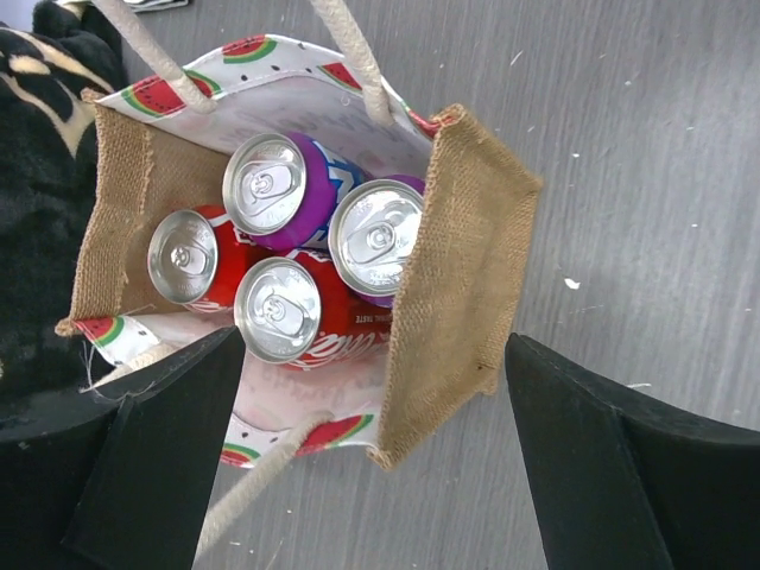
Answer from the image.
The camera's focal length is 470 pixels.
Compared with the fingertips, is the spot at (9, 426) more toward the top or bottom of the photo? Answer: The spot at (9, 426) is nearer the bottom of the photo than the fingertips.
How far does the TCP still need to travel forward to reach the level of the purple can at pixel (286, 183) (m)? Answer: About 0.11 metres along the axis.
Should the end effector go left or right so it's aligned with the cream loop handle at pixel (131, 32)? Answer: Confirmed: left.
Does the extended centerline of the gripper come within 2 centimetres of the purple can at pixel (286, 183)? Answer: No
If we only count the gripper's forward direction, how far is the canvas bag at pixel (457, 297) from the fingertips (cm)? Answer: It's 5 centimetres.
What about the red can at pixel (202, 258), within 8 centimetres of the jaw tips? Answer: No
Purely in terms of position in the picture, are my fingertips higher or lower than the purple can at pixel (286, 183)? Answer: The fingertips are lower in the picture.
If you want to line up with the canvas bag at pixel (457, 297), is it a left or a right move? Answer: Confirmed: right.
